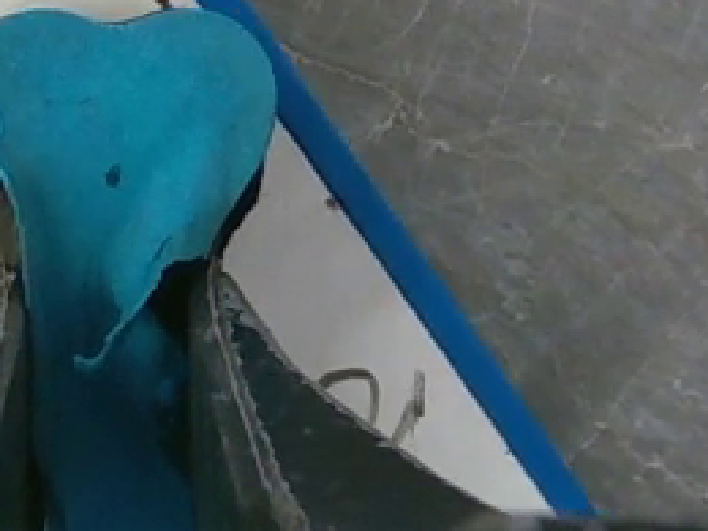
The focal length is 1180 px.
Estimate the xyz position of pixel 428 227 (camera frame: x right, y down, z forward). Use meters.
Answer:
(0.015, -0.009, 0.262)

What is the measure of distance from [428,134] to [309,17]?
0.041 metres

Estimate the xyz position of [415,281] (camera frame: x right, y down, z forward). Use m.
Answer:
(0.008, 0.002, 0.168)

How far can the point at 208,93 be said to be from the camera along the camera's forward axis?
134 millimetres

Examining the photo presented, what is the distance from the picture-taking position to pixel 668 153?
26.3 cm

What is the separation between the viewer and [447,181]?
0.265m

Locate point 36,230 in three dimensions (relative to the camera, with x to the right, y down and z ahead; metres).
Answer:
(-0.036, -0.004, 0.129)

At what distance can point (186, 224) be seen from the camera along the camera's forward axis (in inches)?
5.28

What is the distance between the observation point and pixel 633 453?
24.5 cm

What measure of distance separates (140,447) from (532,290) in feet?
0.446

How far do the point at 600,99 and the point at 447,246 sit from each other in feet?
0.153

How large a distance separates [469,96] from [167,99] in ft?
0.481

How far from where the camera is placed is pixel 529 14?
275 mm

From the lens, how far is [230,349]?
0.115 meters

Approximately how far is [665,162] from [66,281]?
0.165 meters

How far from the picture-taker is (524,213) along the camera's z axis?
0.261m

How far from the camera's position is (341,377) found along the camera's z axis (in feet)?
0.533

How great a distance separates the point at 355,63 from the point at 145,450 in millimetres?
157
